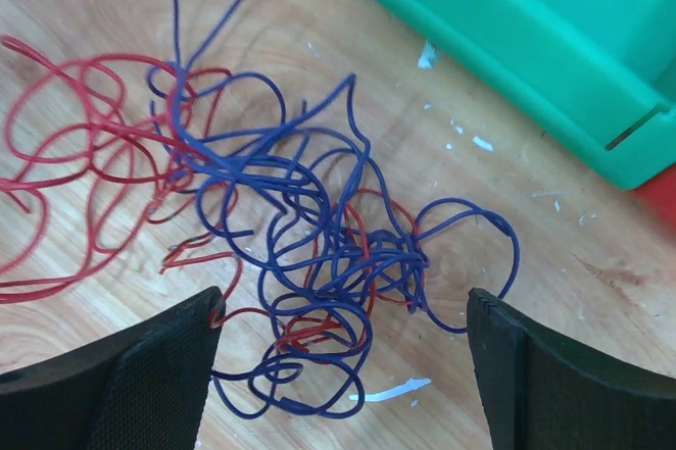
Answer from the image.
Measured at the fingertips, my distance to the small white scrap seen at x=423, y=63 is 10.0 centimeters.
Measured against the claw, the green plastic bin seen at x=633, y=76 lies right.
Measured along the approach axis, the fingertips are short of the green plastic bin by 3.7 centimeters.
